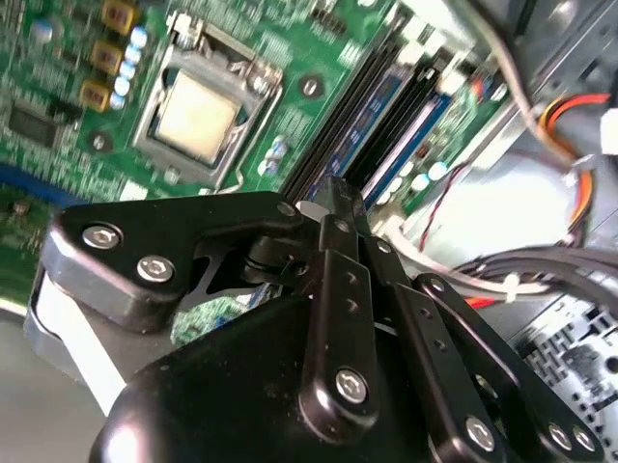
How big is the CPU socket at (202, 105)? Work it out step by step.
Actual size: about 5.8 cm
Opposite edges: (176, 169), (223, 57)
Apparent size = sqrt((223 - 176)^2 + (169 - 57)^2) = 121 px
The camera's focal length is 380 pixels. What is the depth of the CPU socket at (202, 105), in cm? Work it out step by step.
Depth = focal length * actual size / apparent size = 380 * 5.8 / 121 = 18.2 cm
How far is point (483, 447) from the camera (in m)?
0.065
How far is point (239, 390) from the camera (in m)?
0.063
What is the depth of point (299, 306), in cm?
8.7
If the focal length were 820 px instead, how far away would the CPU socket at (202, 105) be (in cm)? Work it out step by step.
Depth = focal length * actual size / apparent size = 820 * 5.8 / 121 = 39.3 cm
